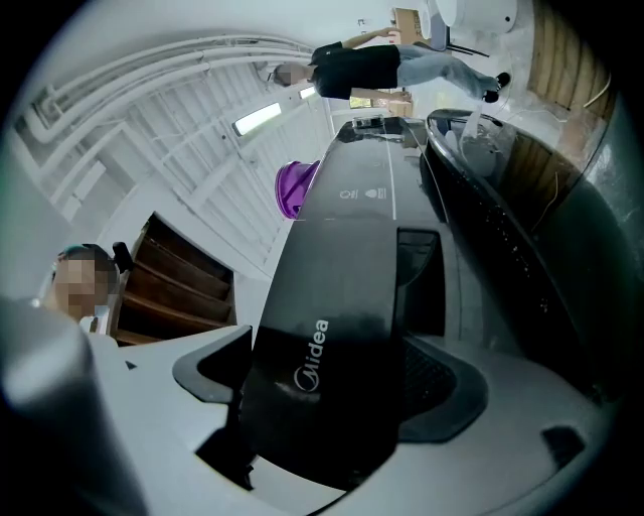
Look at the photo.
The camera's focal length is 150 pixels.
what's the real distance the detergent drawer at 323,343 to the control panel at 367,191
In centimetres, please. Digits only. 13.3
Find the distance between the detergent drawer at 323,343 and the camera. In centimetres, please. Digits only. 9.5
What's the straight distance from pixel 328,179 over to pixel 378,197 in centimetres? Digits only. 5.6
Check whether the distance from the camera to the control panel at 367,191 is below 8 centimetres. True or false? false
